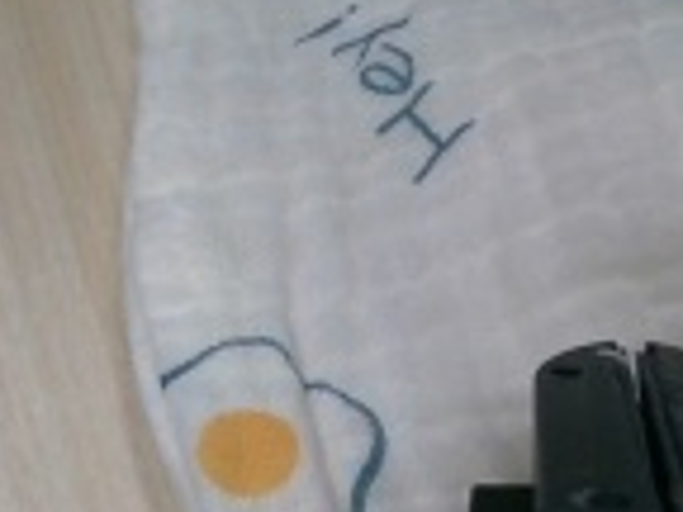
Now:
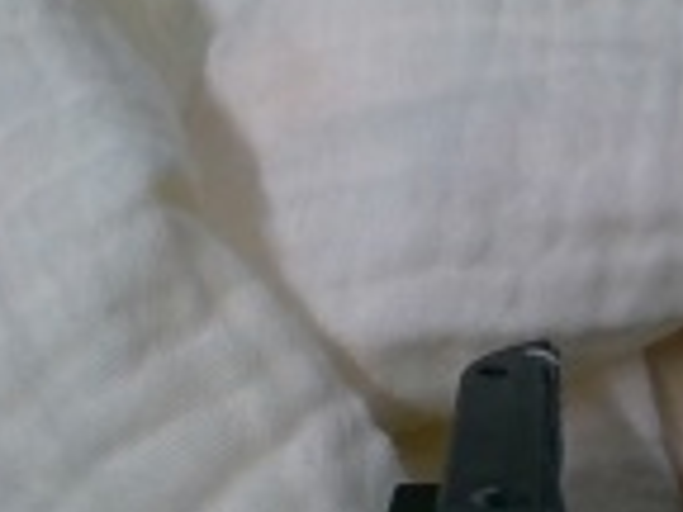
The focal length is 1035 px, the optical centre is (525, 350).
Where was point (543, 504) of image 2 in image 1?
on the gripper
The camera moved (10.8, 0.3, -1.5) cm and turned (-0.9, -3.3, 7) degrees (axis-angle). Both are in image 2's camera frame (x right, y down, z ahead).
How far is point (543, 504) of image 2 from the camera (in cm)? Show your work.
Match in image 1: it moves with the camera, so can't triangulate
Estimated depth ≈ 7.2 cm
